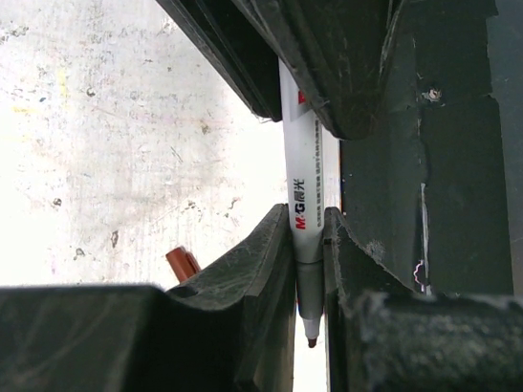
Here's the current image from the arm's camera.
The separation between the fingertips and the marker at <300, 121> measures 0.05 m.
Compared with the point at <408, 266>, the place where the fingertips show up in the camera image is higher.
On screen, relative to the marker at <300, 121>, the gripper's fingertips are lower.
